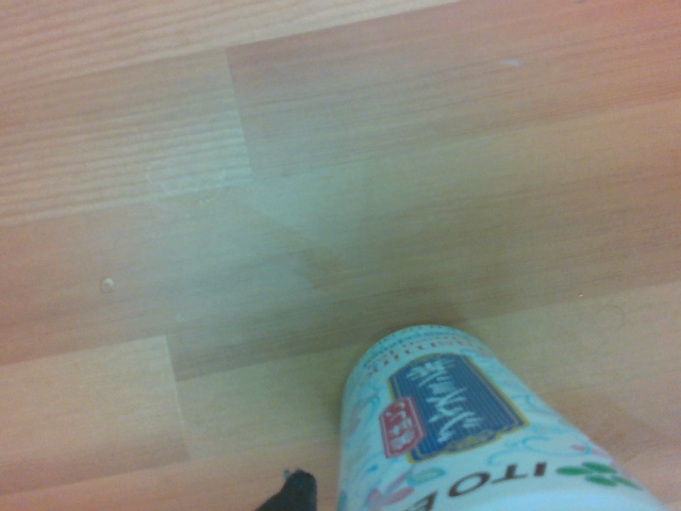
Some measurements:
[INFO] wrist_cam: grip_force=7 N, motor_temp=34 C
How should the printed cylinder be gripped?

Grip it gently around its sides and keep it level, so it doesn't dent or spill.

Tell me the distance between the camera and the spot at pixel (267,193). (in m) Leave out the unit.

0.211

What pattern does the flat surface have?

It has a wood-grain pattern in plank-like strips.

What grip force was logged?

The logged grip force was 7 N.

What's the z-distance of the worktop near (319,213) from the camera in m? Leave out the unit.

0.211

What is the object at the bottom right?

Can

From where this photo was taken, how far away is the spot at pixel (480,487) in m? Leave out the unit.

0.086

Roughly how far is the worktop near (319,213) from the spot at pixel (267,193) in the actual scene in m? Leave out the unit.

0.018

